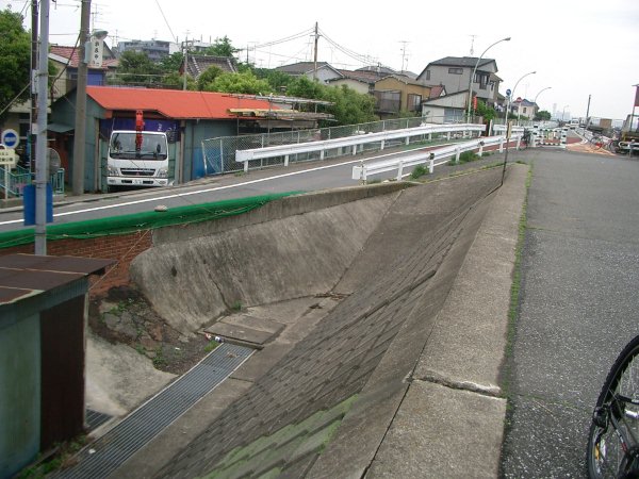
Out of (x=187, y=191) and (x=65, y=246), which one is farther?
(x=187, y=191)

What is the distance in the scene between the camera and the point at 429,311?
20.8 feet

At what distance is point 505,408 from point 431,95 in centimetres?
5912

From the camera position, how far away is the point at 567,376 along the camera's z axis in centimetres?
517

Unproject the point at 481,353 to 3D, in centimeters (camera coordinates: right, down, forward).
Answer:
(144, 102, 528)

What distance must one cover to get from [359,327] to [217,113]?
64.1 ft

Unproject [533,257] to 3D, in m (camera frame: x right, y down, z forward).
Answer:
(3.16, 0.26, 8.79)

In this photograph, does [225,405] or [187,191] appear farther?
[187,191]

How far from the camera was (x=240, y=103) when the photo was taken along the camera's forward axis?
29219mm

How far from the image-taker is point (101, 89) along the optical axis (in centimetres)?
2462

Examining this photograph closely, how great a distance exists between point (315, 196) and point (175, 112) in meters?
11.2

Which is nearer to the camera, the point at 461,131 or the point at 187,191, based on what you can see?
the point at 187,191

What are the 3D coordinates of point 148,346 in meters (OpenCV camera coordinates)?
(-2.91, 1.82, 10.11)

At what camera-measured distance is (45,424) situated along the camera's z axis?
713 centimetres

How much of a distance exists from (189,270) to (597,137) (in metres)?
49.9

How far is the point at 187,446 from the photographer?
25.1ft

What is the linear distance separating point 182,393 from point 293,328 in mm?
3218

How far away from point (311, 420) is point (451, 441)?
61.4 inches

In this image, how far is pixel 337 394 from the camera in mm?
5391

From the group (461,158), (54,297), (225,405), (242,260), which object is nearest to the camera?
(54,297)

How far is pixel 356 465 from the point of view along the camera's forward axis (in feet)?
12.1

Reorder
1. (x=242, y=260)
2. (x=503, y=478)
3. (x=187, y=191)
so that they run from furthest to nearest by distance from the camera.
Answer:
(x=187, y=191) → (x=242, y=260) → (x=503, y=478)

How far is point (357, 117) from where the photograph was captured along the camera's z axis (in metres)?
35.2
